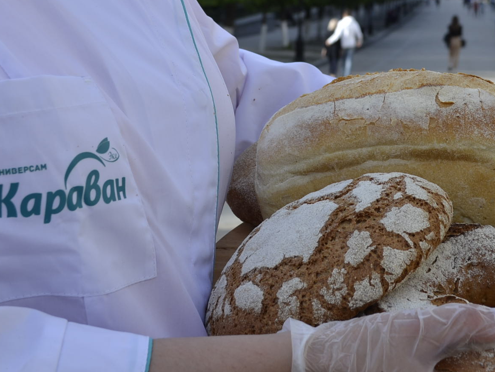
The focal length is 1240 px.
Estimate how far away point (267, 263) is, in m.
0.931
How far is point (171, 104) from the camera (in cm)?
90.6
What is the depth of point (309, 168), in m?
1.085
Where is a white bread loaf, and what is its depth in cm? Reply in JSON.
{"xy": [405, 142], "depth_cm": 107.0}
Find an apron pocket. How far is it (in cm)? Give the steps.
Location: (47, 190)
Endpoints: (2, 80), (90, 294)
Apparent size = √((90 − 2)² + (294 − 80)²) = 231 px
Actual size ≈ 14.6 cm
Distance from the camera = focal length × actual size / apparent size = 1240 × 14.6 / 231 = 78.4 cm
